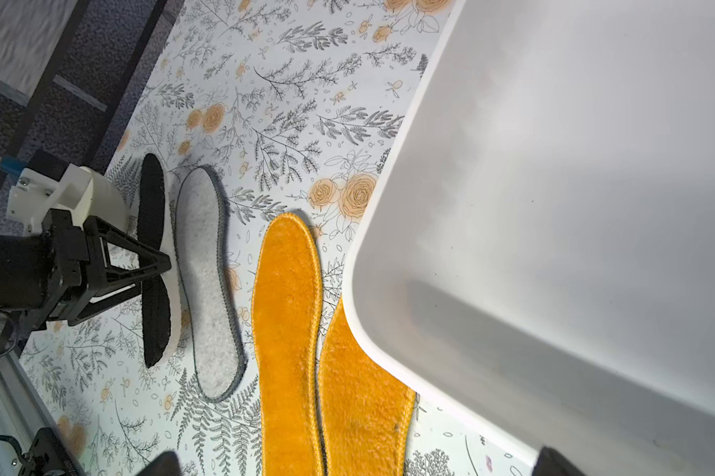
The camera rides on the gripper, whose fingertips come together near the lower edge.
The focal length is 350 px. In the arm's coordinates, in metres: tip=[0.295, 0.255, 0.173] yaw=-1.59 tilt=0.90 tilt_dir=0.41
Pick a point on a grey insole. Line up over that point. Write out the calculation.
Grey insole: pixel (207, 278)
Where the gripper would land: (471, 430)
Gap right in the image ≈ -0.252 m
Gap up in the image ≈ 0.127 m
Image right, in the arm's axes = (cos(yaw), sin(yaw)) = (cos(-1.59), sin(-1.59)) = (-0.019, -1.000)
Image up, in the arm's axes = (-sin(yaw), cos(yaw)) = (1.000, -0.019)
Move = gap right × image right + gap up × image up = -0.252 × (-0.019, -1.000) + 0.127 × (1.000, -0.019) = (0.132, 0.250) m
New position = tip + move = (0.295, 0.255) + (0.132, 0.250) = (0.427, 0.505) m
Distance to move = √(0.132² + 0.250²) = 0.283 m
Lined up to begin with (within 0.02 m)? 0.283 ≥ 0.02, so no
